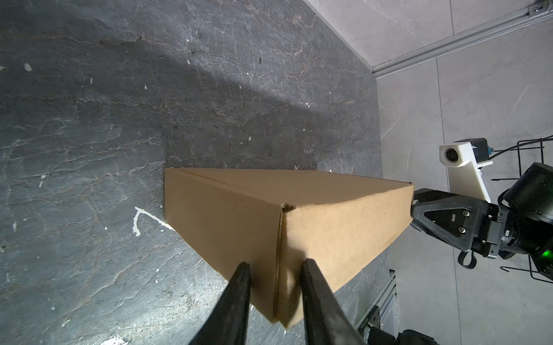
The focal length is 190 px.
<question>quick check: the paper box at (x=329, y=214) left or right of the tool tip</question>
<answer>Right, I think.</answer>
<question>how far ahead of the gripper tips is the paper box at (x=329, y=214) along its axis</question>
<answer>Approximately 1.9 cm.</answer>
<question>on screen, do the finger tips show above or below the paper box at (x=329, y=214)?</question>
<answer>In the camera image, the finger tips are below the paper box at (x=329, y=214).</answer>
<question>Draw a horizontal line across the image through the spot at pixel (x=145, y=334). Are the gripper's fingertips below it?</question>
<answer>No.</answer>
